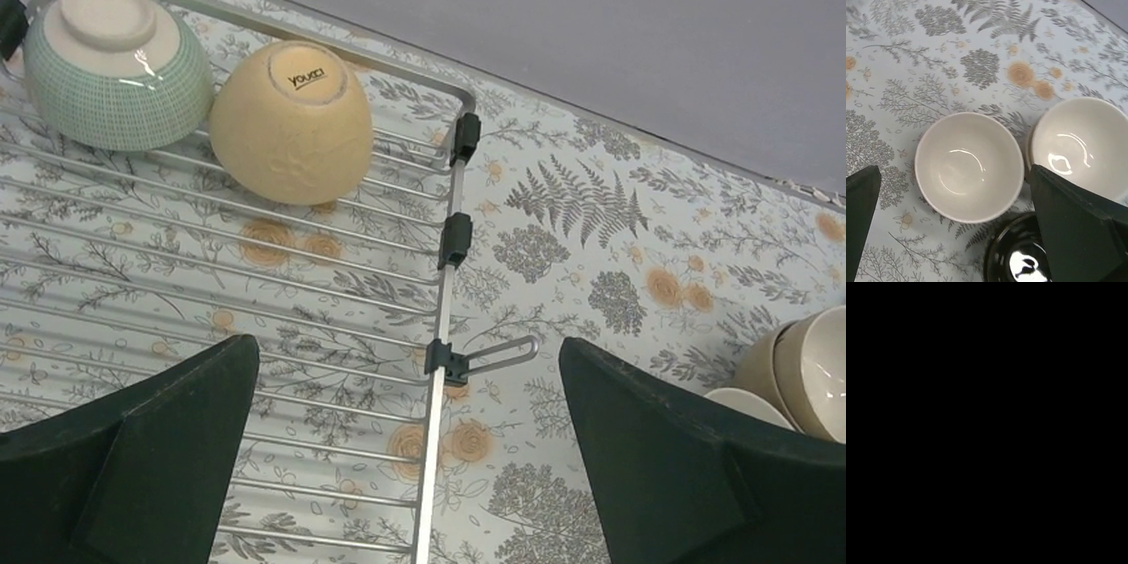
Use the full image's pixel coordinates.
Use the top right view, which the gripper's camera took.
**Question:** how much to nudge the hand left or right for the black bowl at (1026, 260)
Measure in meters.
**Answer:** I'd say 0.077 meters to the right.

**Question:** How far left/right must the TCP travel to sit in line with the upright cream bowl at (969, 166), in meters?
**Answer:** It comes to 0.016 meters to the right.

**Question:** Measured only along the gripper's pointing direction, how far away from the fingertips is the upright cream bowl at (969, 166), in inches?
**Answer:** I'd say 4.3 inches.

